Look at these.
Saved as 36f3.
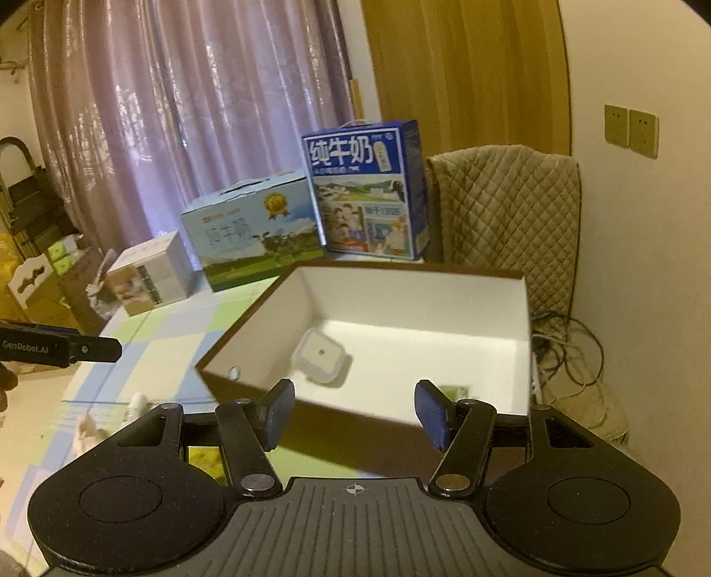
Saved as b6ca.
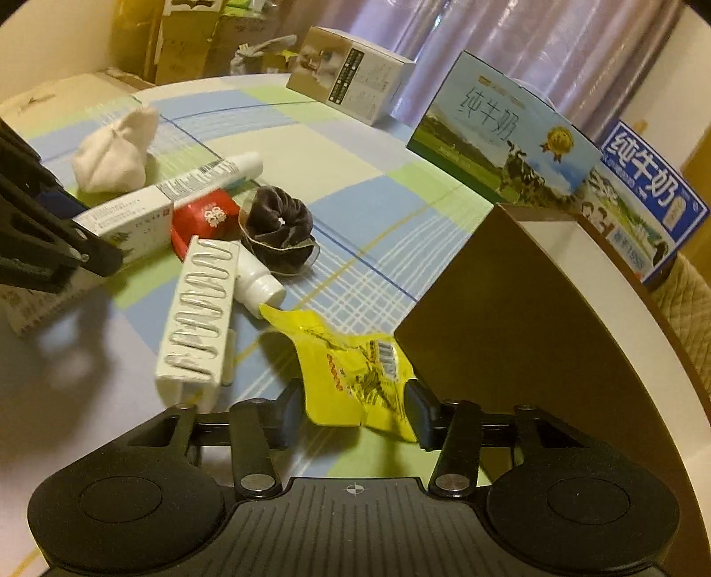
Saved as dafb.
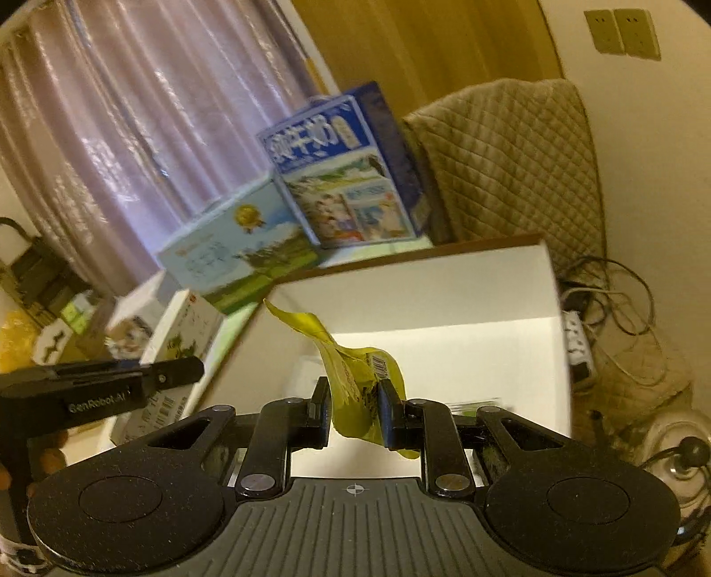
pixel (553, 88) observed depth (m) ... 0.491
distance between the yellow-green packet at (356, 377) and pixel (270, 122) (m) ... 1.452
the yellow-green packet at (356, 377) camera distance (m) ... 0.127
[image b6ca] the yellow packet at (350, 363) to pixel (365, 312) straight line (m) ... 0.076
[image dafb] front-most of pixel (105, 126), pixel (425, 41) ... pixel (425, 41)
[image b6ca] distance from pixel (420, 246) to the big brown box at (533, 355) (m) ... 0.194
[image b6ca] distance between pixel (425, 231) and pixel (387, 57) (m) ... 0.328
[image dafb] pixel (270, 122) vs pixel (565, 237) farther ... pixel (270, 122)
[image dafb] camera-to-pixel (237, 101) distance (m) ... 1.188
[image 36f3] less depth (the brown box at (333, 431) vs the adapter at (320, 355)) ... brown box
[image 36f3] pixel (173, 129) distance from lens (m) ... 1.265
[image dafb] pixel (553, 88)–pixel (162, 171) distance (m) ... 1.564
